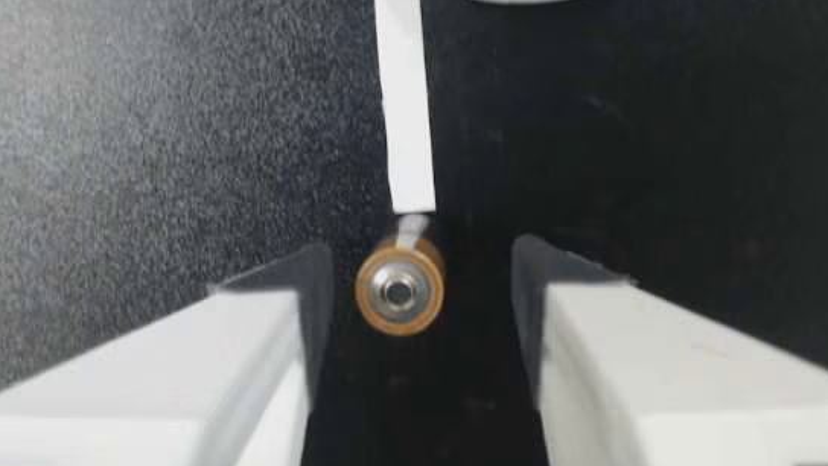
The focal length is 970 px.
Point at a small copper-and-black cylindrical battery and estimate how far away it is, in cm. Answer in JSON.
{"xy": [402, 277], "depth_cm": 15.0}
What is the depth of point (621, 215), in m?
0.195
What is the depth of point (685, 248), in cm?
19.5
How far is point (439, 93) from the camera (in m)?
0.193
